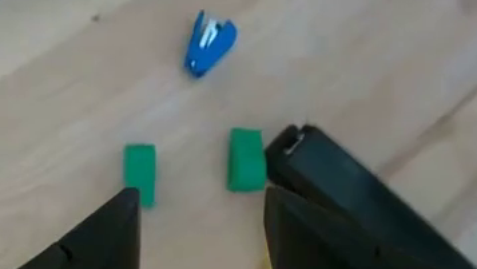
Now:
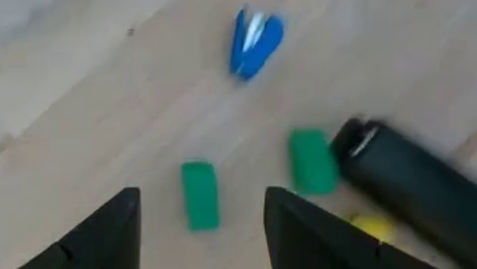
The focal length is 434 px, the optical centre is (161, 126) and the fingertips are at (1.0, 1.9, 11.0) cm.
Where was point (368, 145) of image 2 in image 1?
[299, 145]
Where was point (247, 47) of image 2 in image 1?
[202, 48]
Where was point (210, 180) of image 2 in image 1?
[151, 163]
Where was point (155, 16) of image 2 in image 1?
[121, 7]
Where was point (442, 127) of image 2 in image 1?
[370, 144]
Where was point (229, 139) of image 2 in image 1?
[173, 129]
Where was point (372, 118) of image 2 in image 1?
[308, 123]
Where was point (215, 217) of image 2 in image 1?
[152, 197]
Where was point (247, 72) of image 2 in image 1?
[199, 71]
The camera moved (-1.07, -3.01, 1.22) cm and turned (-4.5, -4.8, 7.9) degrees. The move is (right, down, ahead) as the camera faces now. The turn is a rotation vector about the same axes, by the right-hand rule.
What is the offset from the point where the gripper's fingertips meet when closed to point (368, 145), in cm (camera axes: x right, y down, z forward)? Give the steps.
In image 1: (299, 145)
Lens distortion: small
With the camera's turn undone = (299, 145) rotated by (4.5, 4.8, -7.9) degrees = (339, 89)
Disparity in y = 89 - 145 = -56 px
Pixels from centre = 89 - 126 = -37 px
Depth = (focal length * move down - pixels from centre * move ahead) / disparity = (434 * (-3.01) - (-37) * 1.22) / (-56) = (-1306.34 - (-45.14)) / (-56) = -1261.2 / (-56) = 22.5 cm
Right of the camera = (x - centre x) * depth / focal length = (368 - 161) * 22.5 / 434 = 10.7 cm
Down from the camera = (y - centre y) * depth / focal length = (145 - 126) * 22.5 / 434 = 1.0 cm
Offset = (right, down, depth) - fingertips = (10.7, 1.0, 22.5) - (1.0, 1.9, 11.0) = (9.7, -0.9, 11.5) cm
If I closed now, would that point be between the fingertips? no
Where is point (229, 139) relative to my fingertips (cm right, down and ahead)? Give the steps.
In image 1: (173, 129)
Lens distortion: small
With the camera's turn undone = (173, 129) rotated by (4.5, 4.8, -7.9) degrees = (207, 91)
Disparity in y = 91 - 139 = -48 px
Pixels from centre = 91 - 126 = -35 px
Depth = (focal length * move down - pixels from centre * move ahead) / disparity = (434 * (-3.01) - (-35) * 1.22) / (-48) = (-1306.34 - (-42.7)) / (-48) = -1263.64 / (-48) = 26.3 cm
Right of the camera = (x - centre x) * depth / focal length = (229 - 161) * 26.3 / 434 = 4.1 cm
Down from the camera = (y - centre y) * depth / focal length = (139 - 126) * 26.3 / 434 = 0.8 cm
Offset = (right, down, depth) - fingertips = (4.1, 0.8, 26.3) - (1.0, 1.9, 11.0) = (3.1, -1.1, 15.3) cm
If I closed now, would that point be between the fingertips? no
